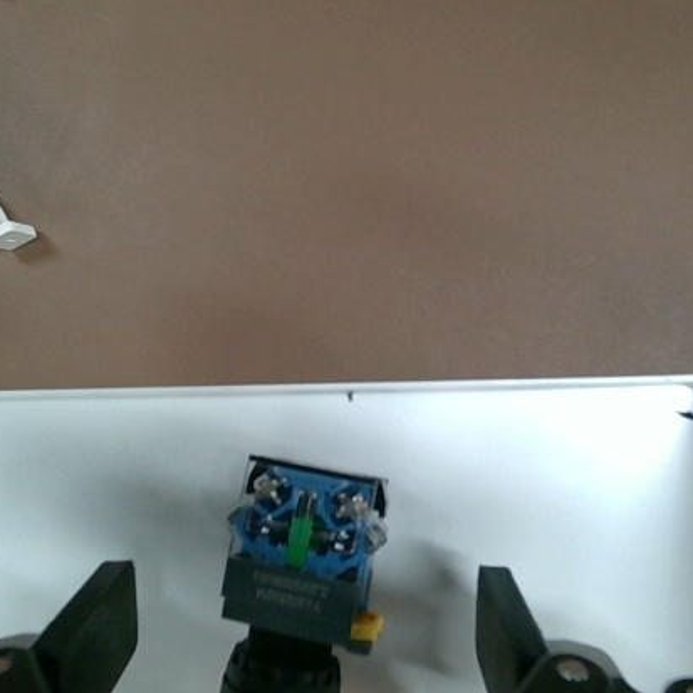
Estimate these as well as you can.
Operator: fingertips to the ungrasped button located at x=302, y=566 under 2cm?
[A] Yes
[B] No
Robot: [A] Yes
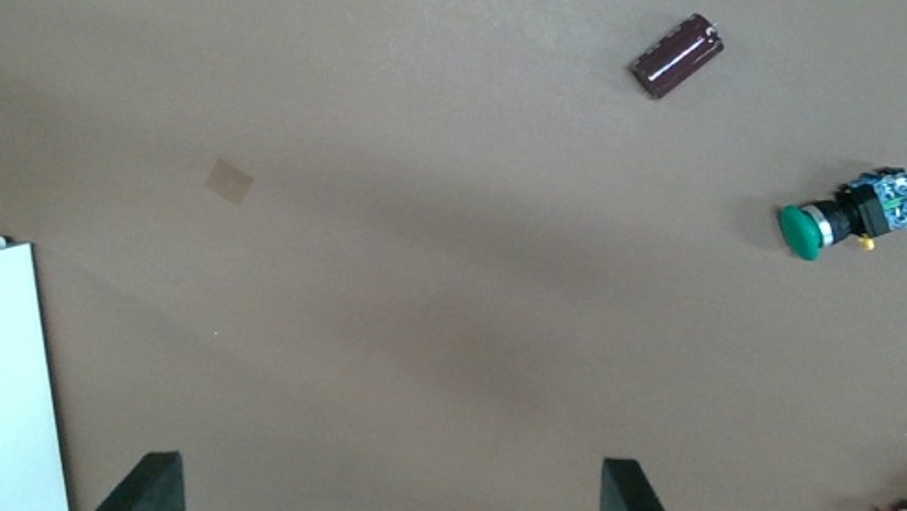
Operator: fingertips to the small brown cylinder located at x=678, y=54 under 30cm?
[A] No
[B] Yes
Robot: [A] No
